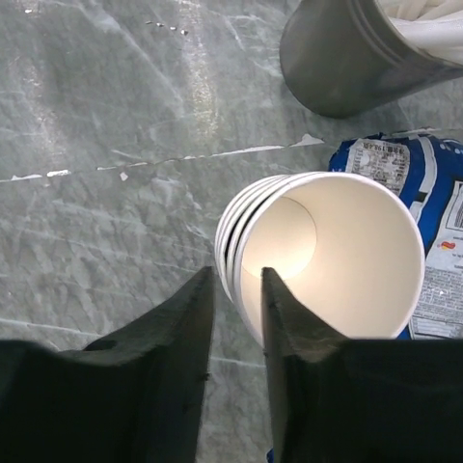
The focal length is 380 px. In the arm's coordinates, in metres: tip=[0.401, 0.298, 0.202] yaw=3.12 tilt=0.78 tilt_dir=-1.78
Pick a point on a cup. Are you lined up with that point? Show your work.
Cup: at (325, 258)
Going straight down, the gripper lands at: (230, 264)
Offset right in the picture ≈ 0.070 m
Offset up in the picture ≈ -0.012 m
Picture right, in the arm's axes = (cos(yaw), sin(yaw)) = (cos(3.12), sin(3.12)) = (-1.000, 0.022)
Picture up, in the arm's axes = (-sin(yaw), cos(yaw)) = (-0.022, -1.000)
Move = offset right × picture right + offset up × picture up = 0.070 × (-1.000, 0.022) + (-0.012) × (-0.022, -1.000) = (-0.070, 0.014) m
New position = tip + move = (0.401, 0.298) + (-0.070, 0.014) = (0.331, 0.312) m
Length of the move = √((-0.070)² + 0.014²) = 0.071 m
Lined up (within 0.02 m)? 0.071 ≥ 0.02, so no
